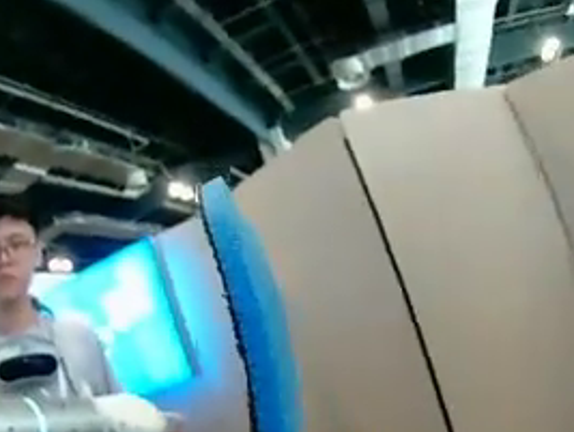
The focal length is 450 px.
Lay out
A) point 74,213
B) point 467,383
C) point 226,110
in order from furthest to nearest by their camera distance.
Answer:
point 74,213, point 226,110, point 467,383

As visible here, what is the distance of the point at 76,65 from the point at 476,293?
13.977 ft

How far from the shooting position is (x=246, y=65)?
4.953 meters

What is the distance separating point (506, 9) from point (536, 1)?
1.243 ft

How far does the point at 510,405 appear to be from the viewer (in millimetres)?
1332

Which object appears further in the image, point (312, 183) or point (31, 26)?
point (31, 26)

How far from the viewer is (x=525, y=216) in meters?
1.500

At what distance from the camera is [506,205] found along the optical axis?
150.6 cm

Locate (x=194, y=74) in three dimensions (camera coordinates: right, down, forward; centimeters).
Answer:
(-95.5, -154.5, 460.2)

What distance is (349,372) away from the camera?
1575mm

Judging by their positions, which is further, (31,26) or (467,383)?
(31,26)

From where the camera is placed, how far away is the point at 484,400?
1.338 meters

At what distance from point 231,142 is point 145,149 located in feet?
3.661

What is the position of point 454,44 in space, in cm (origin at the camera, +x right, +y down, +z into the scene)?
(177.0, -198.4, 451.1)

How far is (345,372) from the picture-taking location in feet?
5.223

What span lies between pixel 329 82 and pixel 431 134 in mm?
4198

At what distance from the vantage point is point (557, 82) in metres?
1.499

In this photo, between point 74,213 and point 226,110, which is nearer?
point 226,110

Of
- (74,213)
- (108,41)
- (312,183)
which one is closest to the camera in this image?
(312,183)

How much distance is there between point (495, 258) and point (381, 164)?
0.511m

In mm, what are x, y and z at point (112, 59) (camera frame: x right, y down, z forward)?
(-1767, -1732, 4321)

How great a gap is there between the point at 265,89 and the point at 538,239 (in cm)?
457.1

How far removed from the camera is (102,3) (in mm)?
3429
